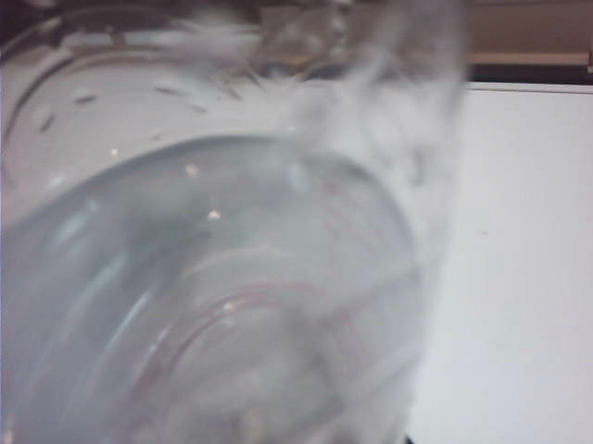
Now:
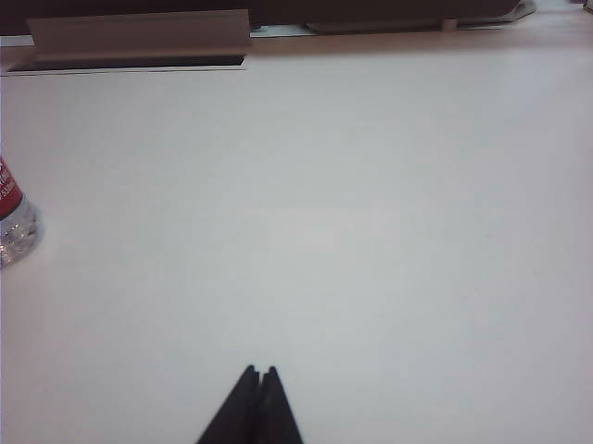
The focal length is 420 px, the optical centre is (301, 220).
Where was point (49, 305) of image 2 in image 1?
out of view
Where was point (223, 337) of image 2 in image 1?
out of view
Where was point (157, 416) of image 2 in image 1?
out of view
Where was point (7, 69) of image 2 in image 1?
[234, 74]
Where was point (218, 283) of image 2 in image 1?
out of view
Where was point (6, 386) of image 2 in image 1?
out of view
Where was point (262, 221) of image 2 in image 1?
out of view
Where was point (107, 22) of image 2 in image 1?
[368, 14]
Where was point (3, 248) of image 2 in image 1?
out of view
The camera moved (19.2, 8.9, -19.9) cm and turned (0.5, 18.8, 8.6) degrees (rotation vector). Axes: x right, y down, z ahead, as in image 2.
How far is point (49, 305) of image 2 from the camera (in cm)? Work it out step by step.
Match in image 1: out of view, so can't triangulate
Estimated depth ≈ 27.1 cm
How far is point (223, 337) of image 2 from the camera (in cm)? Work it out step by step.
Match in image 1: out of view, so can't triangulate
Estimated depth ≈ 24.4 cm
